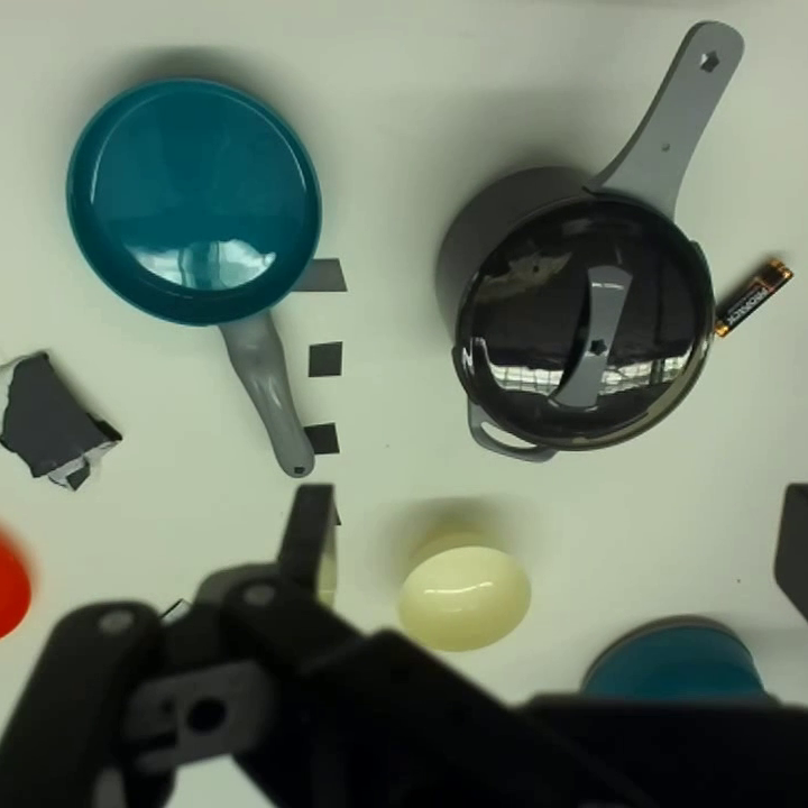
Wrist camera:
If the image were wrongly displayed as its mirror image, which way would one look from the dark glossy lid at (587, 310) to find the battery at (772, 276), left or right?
Left.
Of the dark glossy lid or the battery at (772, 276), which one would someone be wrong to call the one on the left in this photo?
The battery.
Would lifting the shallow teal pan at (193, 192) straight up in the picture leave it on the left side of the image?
Yes.
